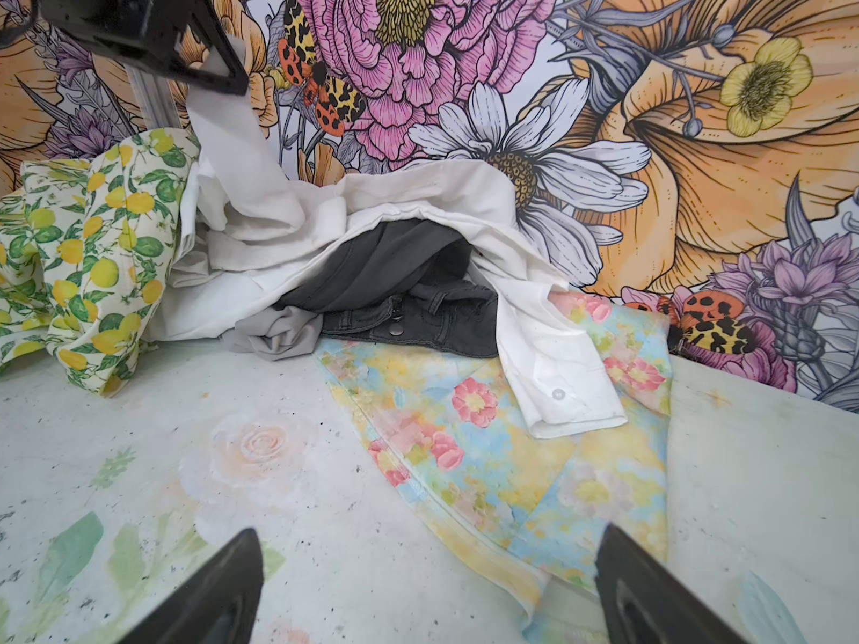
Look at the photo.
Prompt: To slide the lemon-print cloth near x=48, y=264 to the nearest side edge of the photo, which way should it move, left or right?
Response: left

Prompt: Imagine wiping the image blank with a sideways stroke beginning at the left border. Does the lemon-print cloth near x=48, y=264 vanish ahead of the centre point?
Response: yes

